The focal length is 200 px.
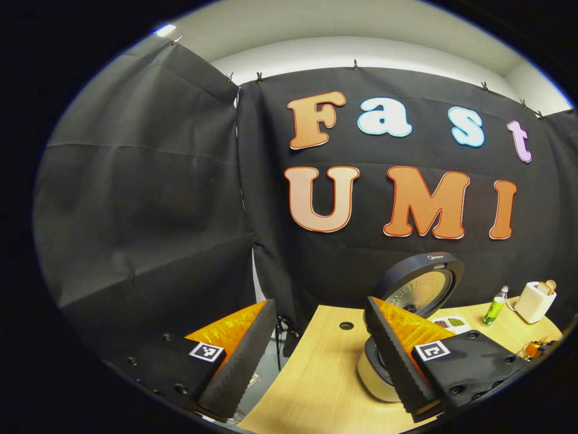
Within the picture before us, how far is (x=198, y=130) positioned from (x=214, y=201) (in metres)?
0.367

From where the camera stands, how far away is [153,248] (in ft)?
1.571

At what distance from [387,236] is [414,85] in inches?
33.75

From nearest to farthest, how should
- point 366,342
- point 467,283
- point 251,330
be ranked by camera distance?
point 251,330 → point 366,342 → point 467,283

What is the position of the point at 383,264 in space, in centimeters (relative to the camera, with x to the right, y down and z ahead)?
(41.2, 24.4, 75.4)

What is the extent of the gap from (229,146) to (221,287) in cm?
77.6

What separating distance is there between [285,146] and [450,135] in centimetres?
78.7

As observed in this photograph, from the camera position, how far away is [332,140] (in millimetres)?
782

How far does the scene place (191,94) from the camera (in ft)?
1.968

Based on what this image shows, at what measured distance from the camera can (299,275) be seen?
103.3cm

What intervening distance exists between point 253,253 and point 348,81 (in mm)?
1166

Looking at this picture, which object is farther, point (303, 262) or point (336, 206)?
point (303, 262)

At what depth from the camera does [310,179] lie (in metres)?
0.859

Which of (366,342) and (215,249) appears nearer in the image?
(366,342)

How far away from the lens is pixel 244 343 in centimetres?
8.4

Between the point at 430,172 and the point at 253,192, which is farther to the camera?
the point at 253,192

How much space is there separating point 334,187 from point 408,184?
0.319 m

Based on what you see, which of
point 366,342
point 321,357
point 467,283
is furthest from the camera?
point 467,283

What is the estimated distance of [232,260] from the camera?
86.2 cm

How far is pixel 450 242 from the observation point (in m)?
0.597

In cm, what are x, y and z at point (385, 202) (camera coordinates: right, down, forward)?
(39.1, -6.8, 71.4)

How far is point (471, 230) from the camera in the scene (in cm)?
54.5

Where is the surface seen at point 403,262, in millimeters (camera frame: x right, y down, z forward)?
(212, 99, 307)
